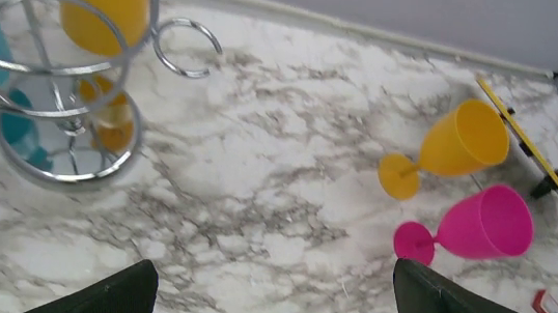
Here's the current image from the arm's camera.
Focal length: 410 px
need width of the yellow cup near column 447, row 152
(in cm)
7
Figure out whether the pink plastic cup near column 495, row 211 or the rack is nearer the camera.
rack
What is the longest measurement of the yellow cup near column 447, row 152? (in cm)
11
